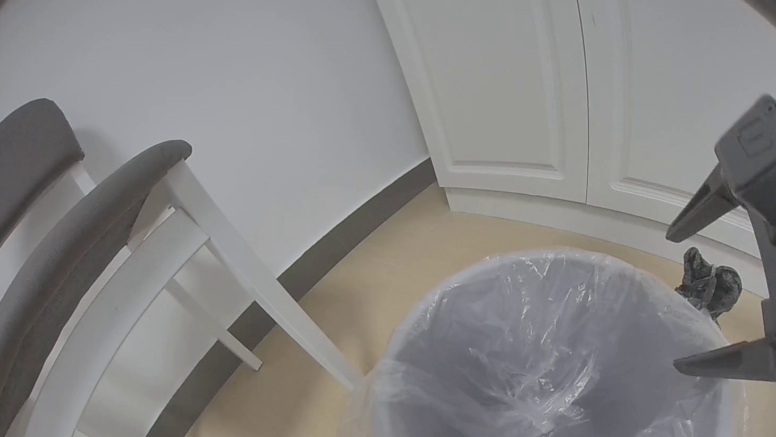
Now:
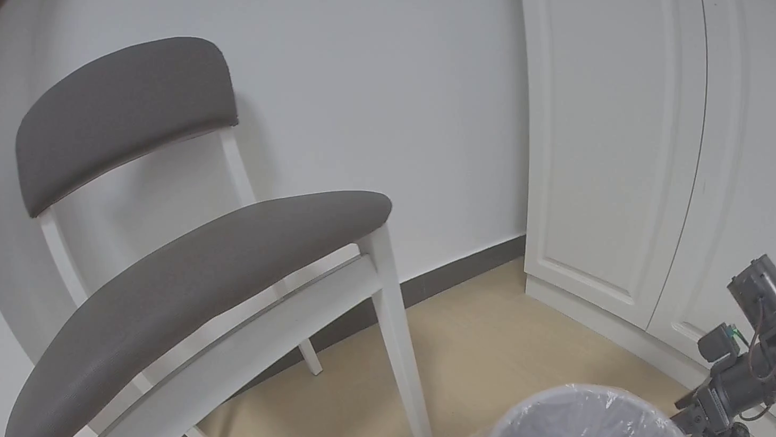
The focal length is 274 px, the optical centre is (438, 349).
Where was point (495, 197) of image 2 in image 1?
[387, 123]
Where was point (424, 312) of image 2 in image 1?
[350, 265]
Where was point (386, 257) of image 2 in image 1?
[203, 205]
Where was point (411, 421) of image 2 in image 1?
[342, 379]
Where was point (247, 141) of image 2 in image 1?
[99, 167]
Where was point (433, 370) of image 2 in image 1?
[369, 320]
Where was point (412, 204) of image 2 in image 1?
[294, 159]
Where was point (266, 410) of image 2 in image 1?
[223, 425]
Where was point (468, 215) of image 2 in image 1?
[363, 150]
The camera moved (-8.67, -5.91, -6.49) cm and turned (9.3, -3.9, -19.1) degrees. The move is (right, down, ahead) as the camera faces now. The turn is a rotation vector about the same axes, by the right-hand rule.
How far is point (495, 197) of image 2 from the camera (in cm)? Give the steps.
In image 1: (387, 123)
Lens distortion: too large to triangulate
Estimated depth ≈ 86.9 cm
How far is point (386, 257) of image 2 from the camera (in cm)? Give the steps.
In image 1: (203, 205)
Lens distortion: too large to triangulate
Estimated depth ≈ 27.0 cm
